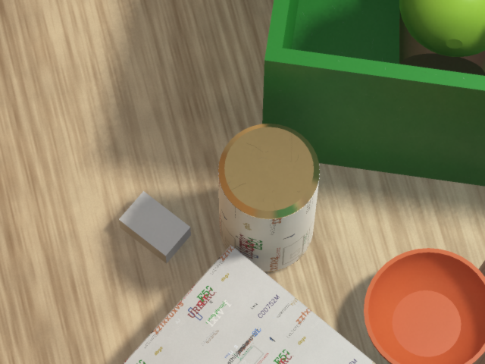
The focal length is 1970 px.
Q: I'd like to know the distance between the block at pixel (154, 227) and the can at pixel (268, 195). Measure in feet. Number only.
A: 0.4
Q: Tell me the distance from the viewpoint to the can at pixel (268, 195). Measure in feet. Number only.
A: 4.2
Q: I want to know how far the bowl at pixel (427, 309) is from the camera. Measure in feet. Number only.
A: 4.5
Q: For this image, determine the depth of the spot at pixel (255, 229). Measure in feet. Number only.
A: 4.3
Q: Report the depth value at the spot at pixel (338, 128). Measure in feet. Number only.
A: 4.4
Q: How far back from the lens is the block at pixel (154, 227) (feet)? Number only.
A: 4.5
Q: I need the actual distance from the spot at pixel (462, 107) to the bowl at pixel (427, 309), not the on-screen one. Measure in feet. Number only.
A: 0.5
